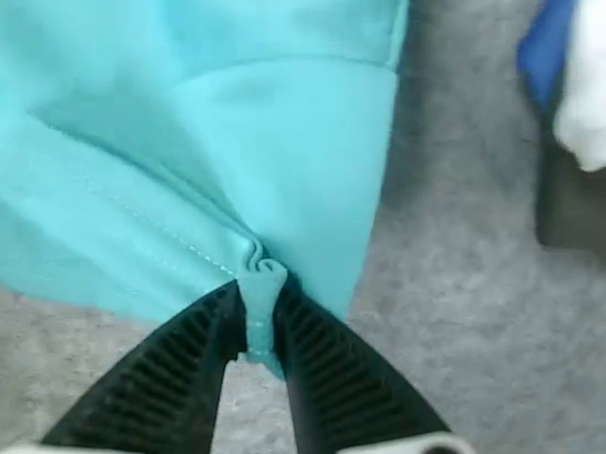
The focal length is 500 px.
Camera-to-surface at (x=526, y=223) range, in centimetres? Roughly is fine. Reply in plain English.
Estimated at 17 cm.

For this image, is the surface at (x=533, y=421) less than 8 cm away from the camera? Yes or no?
no

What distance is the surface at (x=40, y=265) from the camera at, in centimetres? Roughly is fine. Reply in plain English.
It's 17 cm away.

